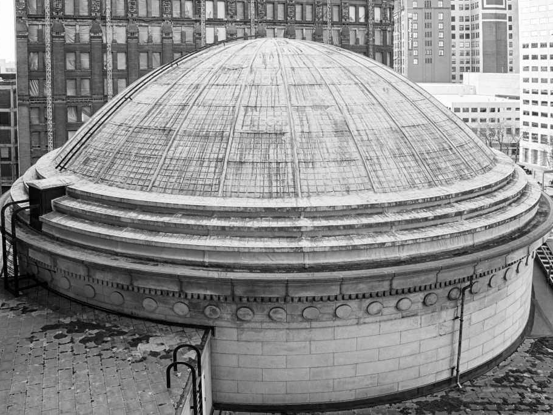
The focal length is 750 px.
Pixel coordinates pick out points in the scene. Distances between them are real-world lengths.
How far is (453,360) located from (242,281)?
10.3 m

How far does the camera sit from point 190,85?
1457 inches

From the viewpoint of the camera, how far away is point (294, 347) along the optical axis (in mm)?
30073

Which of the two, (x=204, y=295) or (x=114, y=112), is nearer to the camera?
(x=204, y=295)

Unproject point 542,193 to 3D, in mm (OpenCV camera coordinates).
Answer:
(14520, -746, 41397)

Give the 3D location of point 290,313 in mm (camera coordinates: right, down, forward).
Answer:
(538, 4175, 29790)

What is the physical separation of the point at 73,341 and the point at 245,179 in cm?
977

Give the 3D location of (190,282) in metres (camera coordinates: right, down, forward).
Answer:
(-3.39, 2.96, 29.77)

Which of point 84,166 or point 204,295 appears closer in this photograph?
point 204,295

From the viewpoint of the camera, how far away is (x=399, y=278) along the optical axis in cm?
2978

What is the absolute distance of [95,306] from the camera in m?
32.7

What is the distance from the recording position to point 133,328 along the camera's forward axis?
30511mm

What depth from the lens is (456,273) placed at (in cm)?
3086

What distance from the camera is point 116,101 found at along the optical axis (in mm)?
40461

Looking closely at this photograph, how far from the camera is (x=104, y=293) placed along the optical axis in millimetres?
32133

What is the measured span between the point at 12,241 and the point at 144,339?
994 centimetres

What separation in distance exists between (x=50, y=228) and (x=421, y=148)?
1743 centimetres

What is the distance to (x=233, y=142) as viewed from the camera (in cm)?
3367

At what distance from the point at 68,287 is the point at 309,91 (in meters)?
14.3

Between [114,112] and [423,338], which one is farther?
[114,112]

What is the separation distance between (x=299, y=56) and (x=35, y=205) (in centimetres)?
1491
